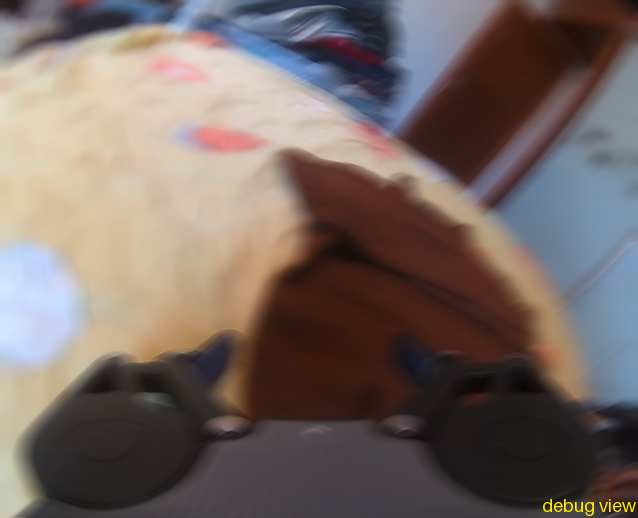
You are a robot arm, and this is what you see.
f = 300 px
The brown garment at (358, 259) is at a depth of twenty-five centimetres.
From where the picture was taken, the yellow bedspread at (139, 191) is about eighteen centimetres away.
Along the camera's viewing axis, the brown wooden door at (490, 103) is two hundred centimetres out.
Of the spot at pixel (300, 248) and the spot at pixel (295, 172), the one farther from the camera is the spot at pixel (295, 172).
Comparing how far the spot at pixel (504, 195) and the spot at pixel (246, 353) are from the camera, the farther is the spot at pixel (504, 195).
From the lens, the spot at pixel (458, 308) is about thirty centimetres away.
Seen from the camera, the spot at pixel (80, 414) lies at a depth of five centimetres.
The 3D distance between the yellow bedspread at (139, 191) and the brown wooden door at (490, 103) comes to two hundred eighty-three centimetres.
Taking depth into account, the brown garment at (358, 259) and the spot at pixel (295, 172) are eleven centimetres apart.
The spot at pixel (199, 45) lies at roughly forty-four centimetres from the camera.
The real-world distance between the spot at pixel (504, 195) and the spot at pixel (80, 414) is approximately one hundred eighty-three centimetres.
